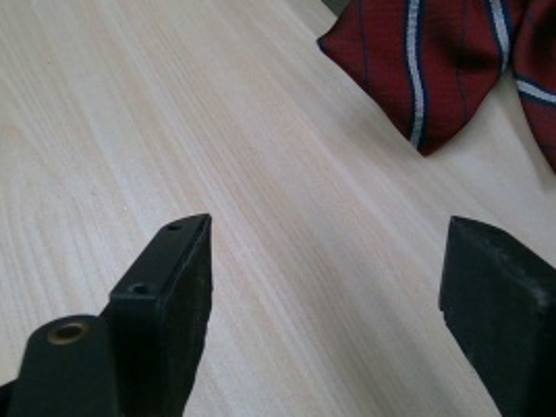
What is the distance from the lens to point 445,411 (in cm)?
14.4

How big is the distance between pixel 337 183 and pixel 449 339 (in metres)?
0.069

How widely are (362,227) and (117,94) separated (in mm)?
129

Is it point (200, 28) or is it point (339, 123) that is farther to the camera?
point (200, 28)

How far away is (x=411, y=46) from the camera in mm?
161

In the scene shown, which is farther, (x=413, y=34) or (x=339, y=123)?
(x=339, y=123)

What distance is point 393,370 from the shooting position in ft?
0.496

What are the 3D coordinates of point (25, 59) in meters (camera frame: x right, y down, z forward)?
(-0.127, -0.076, 0.229)

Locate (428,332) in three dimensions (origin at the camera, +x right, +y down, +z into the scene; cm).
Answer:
(5.2, 4.3, 15.4)

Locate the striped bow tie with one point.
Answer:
(517, 48)

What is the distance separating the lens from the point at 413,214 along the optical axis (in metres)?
0.168

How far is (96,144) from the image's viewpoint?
0.203m

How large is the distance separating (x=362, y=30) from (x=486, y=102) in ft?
0.202

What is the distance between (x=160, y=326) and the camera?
0.070m

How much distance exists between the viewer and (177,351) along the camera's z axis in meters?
0.077

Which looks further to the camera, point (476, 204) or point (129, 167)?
point (129, 167)

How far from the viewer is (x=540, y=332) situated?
0.228 ft

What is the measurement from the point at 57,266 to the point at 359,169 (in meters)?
0.130
